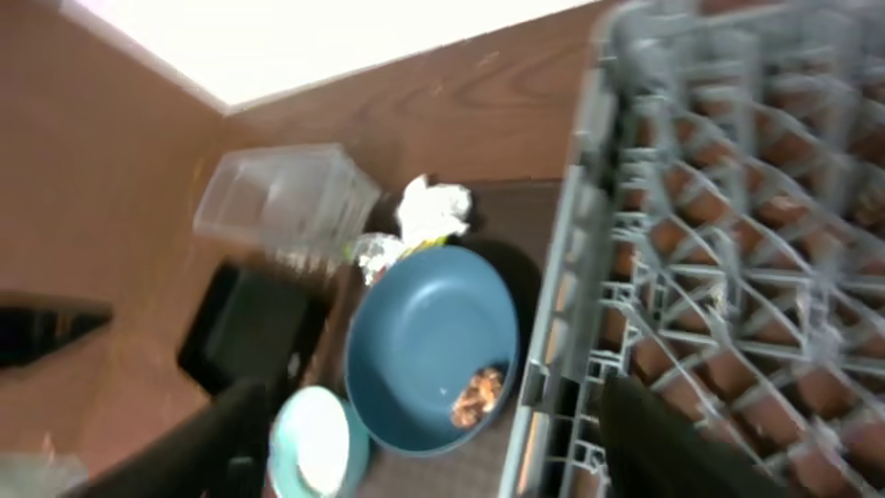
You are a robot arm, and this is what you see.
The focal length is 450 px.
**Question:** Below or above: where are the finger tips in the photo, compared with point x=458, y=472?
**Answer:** above

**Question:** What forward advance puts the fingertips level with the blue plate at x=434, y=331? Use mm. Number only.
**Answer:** 337

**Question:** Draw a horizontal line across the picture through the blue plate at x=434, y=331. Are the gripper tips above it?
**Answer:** no

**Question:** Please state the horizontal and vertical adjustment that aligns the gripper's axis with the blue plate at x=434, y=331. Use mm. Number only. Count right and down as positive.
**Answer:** (-6, 217)

